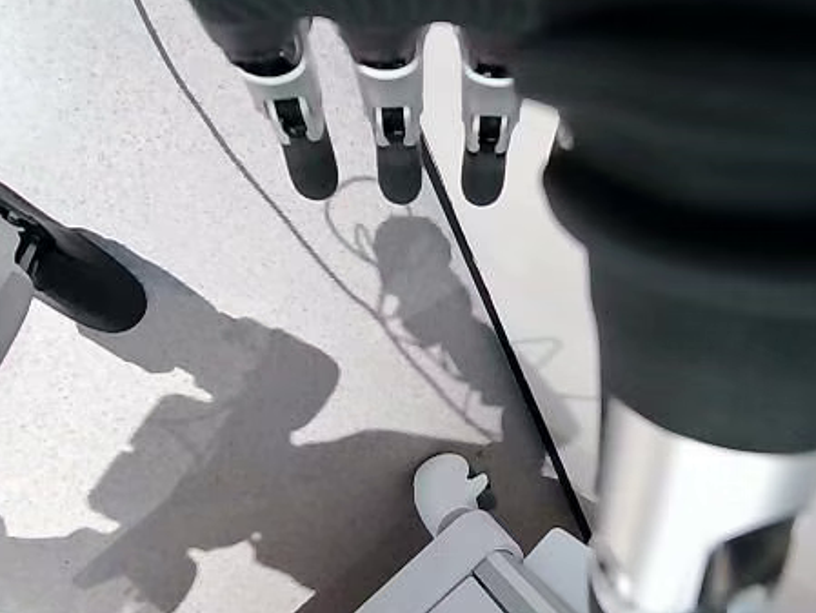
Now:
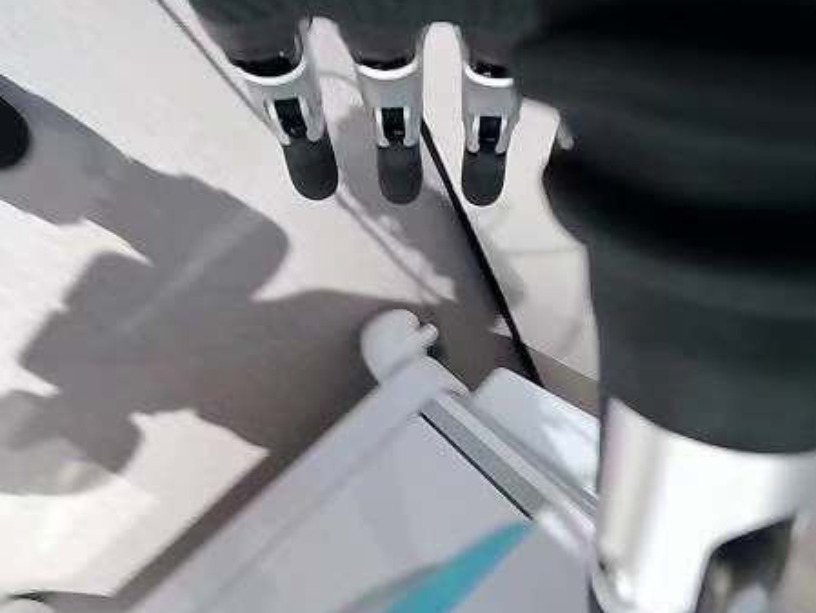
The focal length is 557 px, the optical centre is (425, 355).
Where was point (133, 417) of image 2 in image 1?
[191, 555]
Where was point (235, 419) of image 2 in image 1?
[286, 562]
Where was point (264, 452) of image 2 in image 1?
[310, 596]
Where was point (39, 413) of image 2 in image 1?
[104, 551]
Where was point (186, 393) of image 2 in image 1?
[241, 534]
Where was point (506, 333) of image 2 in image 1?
[552, 475]
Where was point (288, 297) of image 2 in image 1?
[345, 438]
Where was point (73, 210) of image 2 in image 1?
[171, 365]
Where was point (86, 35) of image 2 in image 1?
[204, 224]
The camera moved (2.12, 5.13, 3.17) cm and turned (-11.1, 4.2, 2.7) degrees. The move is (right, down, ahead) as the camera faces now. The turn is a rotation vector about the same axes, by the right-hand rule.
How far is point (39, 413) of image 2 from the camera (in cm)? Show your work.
Same point in image 1: (104, 551)
Lens distortion: too large to triangulate
Depth by eye ~ 62.9 cm
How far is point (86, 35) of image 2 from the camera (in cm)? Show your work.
Same point in image 1: (204, 224)
Lens distortion: too large to triangulate
Depth by eye ~ 53.3 cm
